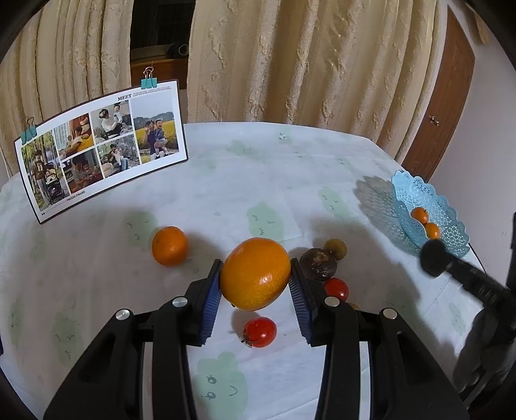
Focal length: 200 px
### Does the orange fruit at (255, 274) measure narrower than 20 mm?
no

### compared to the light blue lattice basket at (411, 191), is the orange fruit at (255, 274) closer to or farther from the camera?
closer

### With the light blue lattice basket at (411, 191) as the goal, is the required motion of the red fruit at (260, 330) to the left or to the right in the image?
right

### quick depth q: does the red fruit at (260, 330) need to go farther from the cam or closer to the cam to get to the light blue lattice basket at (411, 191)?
farther

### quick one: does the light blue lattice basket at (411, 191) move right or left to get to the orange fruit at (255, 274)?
left

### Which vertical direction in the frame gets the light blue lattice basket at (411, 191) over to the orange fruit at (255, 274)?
down

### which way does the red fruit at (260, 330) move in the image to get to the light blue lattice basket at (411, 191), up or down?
up

